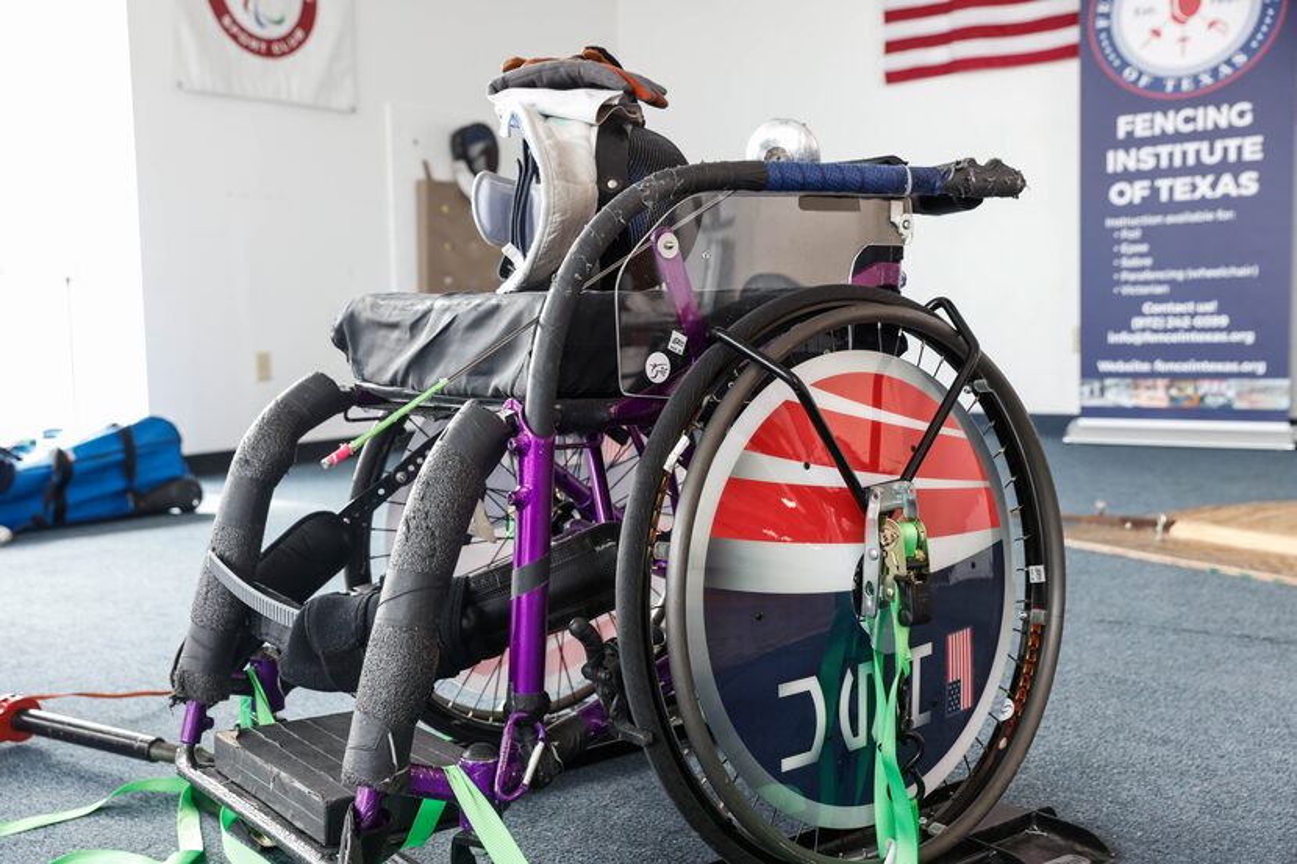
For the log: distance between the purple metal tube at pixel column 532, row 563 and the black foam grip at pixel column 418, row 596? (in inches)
About 4.7in
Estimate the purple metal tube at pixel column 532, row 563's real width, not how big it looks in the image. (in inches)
About 1.2in
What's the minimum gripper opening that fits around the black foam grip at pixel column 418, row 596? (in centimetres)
About 6.5cm
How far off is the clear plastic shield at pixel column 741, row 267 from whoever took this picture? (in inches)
About 79.1in
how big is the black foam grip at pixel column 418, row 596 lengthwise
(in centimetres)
About 39.4cm
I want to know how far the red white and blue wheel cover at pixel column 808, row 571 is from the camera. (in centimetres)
About 192.7cm
